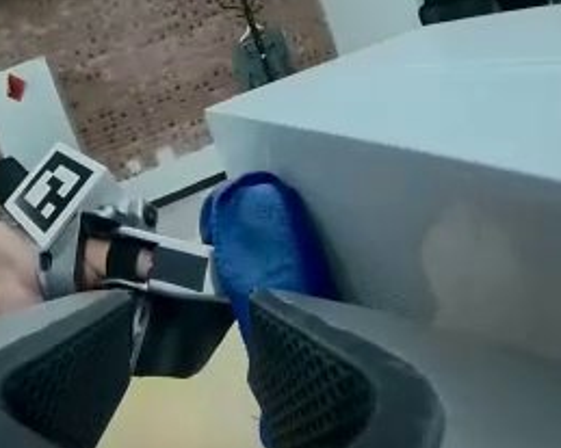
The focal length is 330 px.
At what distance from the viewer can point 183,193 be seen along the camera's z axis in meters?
2.83

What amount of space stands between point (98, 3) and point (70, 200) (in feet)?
9.27

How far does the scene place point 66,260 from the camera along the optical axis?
0.573 feet

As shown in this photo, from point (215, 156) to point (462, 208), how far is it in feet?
9.60

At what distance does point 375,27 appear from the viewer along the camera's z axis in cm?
244.0

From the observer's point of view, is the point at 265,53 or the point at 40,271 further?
the point at 265,53

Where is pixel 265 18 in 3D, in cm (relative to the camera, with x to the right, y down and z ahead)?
(-6.3, -185.1, 262.0)

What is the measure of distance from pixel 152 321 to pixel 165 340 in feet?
0.06

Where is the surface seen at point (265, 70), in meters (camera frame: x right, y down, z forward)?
(-0.089, -1.290, 2.593)

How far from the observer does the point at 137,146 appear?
2614 millimetres

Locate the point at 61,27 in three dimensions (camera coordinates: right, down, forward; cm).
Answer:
(-173.9, -154.0, 191.7)

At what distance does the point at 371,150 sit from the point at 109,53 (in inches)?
112.41

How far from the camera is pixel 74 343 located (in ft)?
0.25

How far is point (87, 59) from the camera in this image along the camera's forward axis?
6.981ft

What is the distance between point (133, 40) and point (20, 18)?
3.301 feet

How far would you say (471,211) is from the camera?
8.0cm

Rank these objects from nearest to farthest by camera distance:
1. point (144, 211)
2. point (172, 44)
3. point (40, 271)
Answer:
point (40, 271) < point (144, 211) < point (172, 44)

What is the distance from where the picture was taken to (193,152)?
2.85m

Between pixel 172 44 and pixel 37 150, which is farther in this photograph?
pixel 172 44

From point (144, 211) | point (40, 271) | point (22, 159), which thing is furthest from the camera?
point (22, 159)

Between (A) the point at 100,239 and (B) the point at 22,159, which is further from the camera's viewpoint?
(B) the point at 22,159

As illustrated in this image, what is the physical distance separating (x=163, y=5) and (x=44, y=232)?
2846 millimetres

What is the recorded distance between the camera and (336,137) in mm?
118
